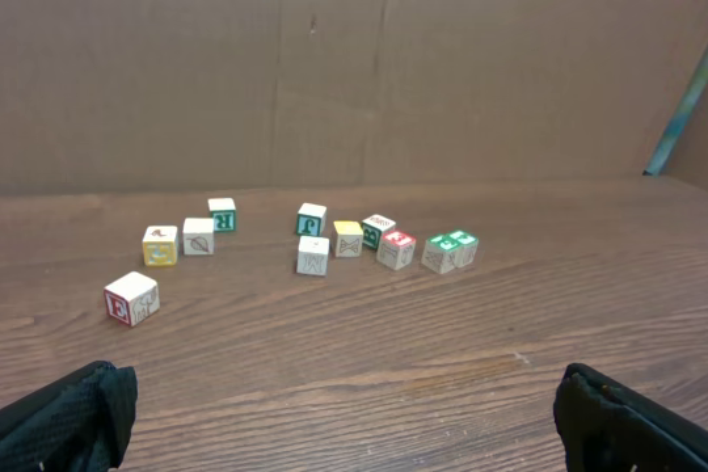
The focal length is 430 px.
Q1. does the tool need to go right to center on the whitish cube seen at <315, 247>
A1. no

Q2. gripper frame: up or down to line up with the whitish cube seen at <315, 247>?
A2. down

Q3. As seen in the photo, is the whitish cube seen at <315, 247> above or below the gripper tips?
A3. above

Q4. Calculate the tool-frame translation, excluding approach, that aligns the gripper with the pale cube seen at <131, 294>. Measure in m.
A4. left by 0.158 m; down by 0.119 m

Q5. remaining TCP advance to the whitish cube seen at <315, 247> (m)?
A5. 0.317 m

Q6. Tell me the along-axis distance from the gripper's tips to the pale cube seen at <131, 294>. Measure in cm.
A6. 21.4 cm

